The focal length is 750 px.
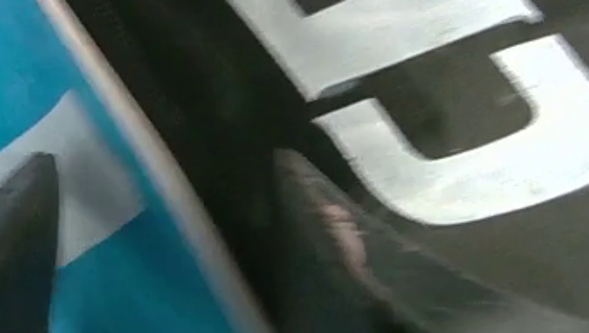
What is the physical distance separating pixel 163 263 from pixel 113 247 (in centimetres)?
1.1

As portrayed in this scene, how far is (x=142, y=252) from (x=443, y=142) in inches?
2.63

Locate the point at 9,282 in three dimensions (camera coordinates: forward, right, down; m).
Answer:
(0.104, -0.040, 0.017)

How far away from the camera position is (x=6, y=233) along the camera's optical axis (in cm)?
10.1

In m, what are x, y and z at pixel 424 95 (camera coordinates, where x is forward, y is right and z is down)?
(0.162, 0.026, -0.015)

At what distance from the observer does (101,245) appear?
0.501ft

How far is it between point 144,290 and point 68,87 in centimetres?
4.4

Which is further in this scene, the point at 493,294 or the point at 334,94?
the point at 334,94

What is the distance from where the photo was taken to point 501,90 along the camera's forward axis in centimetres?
16.1

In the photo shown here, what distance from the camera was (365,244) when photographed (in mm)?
100

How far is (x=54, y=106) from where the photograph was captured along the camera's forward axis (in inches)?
5.85

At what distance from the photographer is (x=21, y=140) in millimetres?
150

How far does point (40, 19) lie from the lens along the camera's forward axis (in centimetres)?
14.4

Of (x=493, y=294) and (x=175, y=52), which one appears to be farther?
(x=175, y=52)

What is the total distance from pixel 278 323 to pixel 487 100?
0.205 ft

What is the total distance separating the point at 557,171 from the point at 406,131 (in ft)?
0.102

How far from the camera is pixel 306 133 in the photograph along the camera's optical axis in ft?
0.546

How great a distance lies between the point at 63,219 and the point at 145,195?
1.9 cm

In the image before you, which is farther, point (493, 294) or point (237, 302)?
point (237, 302)

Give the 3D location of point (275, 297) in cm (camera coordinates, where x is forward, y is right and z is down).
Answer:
(15.8, -0.5, 2.6)

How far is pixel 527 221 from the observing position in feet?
0.555
